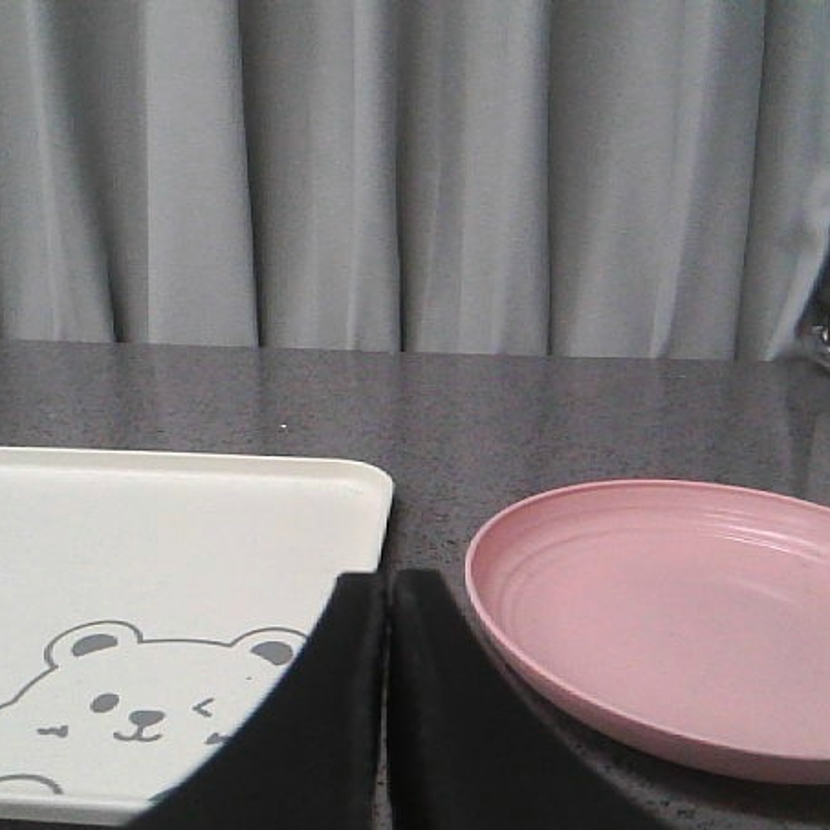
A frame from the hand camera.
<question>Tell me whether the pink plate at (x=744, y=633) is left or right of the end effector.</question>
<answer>right</answer>
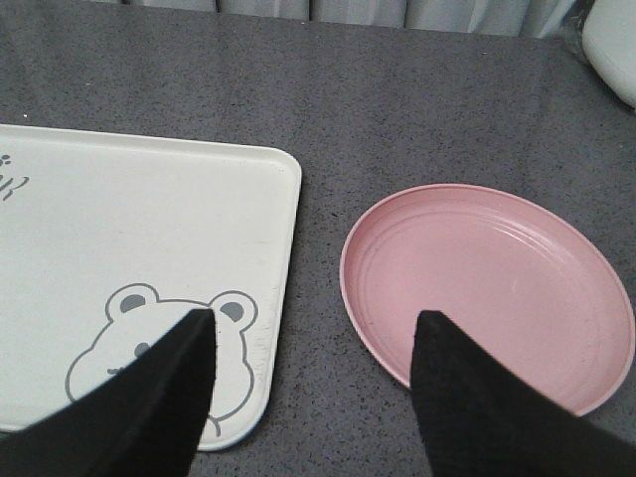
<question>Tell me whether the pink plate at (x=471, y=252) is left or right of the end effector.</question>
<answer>right</answer>
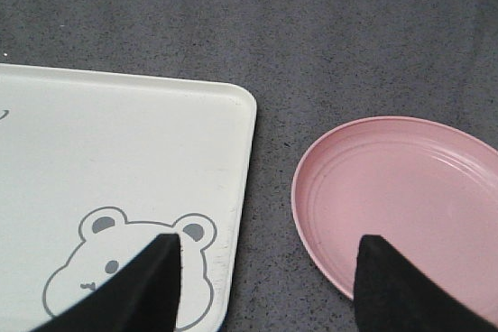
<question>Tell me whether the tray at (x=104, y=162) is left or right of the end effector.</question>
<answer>left</answer>
